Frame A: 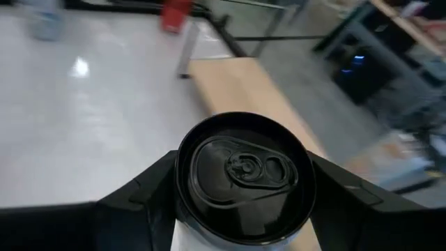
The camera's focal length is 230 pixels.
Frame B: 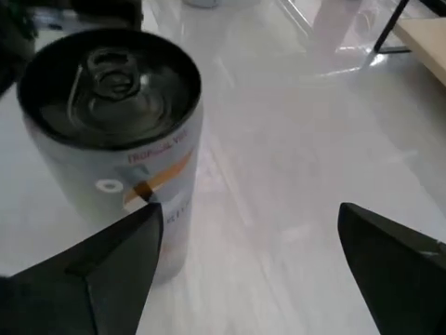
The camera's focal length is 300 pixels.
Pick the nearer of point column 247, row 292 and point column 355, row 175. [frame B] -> point column 247, row 292
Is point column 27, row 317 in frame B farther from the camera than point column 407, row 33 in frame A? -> nope
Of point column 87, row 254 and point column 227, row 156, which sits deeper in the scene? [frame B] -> point column 227, row 156
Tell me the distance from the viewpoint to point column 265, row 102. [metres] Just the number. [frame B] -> 0.32
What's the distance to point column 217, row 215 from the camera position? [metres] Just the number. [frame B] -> 0.24
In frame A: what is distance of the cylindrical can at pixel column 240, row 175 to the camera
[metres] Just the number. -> 0.09
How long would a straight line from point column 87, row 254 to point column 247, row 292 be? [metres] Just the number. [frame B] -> 0.17
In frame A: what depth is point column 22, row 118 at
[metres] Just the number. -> 0.32
